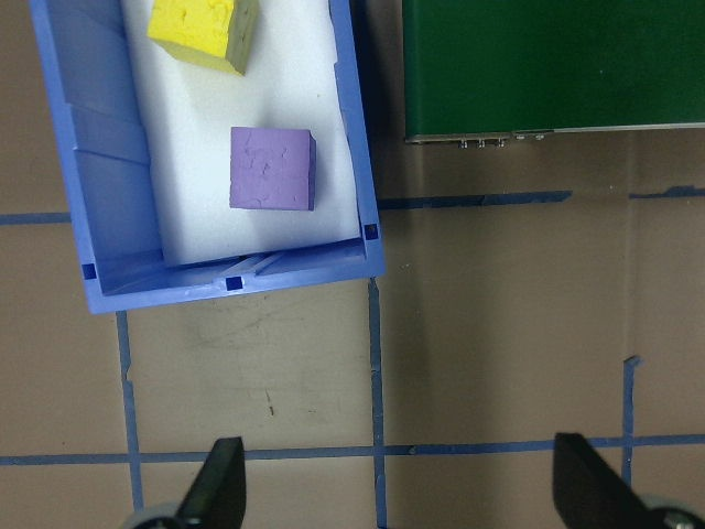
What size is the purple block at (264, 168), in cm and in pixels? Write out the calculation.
Real size ~ 6.1 cm
Edges: (231, 167), (314, 170)
Apparent size = sqrt((314 - 231)**2 + (170 - 167)**2) = 83 px
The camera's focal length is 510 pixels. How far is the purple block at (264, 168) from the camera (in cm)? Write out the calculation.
Depth = focal length * real size / apparent size = 510 * 6.1 / 83 = 37.5 cm
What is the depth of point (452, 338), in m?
0.48
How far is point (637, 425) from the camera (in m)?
0.49
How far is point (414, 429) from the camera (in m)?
0.49
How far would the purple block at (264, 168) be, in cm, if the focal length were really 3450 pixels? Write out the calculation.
Depth = focal length * real size / apparent size = 3450 * 6.1 / 83 = 253.6 cm
